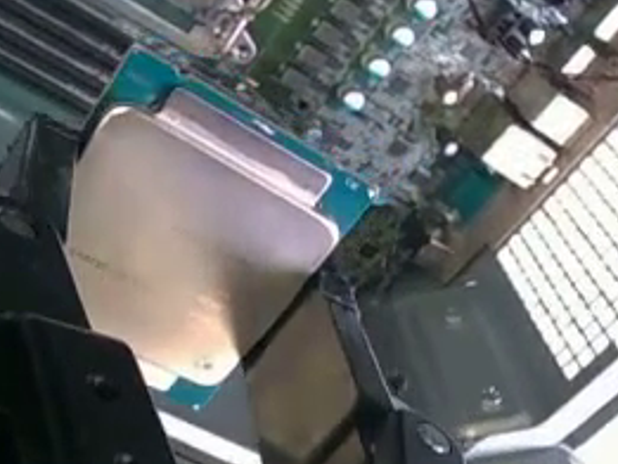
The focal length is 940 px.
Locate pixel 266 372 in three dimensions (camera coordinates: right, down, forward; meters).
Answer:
(-0.007, 0.023, 0.152)

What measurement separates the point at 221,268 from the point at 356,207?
23 millimetres

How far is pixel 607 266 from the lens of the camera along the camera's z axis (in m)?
0.32

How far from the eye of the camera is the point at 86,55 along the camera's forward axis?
342 mm

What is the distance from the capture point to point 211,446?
0.832 feet

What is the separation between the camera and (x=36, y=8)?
0.33m

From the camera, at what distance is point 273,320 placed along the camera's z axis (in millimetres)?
153

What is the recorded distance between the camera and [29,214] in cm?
11.0

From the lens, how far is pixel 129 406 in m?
0.08

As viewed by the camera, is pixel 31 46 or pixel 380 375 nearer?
pixel 380 375

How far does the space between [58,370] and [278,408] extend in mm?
67

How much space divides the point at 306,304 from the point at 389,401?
0.087 feet

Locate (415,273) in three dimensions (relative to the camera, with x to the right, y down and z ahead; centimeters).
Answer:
(4.1, 1.7, 38.8)

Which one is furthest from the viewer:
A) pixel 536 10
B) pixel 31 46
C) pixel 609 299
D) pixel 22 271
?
pixel 536 10

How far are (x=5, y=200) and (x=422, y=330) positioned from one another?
251mm

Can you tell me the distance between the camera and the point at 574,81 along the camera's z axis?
361 millimetres

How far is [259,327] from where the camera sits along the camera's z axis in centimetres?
15.0

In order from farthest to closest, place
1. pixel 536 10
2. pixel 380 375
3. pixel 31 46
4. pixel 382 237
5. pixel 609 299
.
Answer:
pixel 382 237
pixel 536 10
pixel 31 46
pixel 609 299
pixel 380 375

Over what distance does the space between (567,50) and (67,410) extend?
0.32 meters

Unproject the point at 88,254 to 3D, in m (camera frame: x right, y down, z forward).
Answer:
(-0.033, 0.003, 0.139)

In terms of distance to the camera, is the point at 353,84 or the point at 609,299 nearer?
the point at 609,299

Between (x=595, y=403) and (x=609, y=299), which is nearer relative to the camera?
(x=595, y=403)

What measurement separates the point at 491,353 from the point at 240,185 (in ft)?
0.67
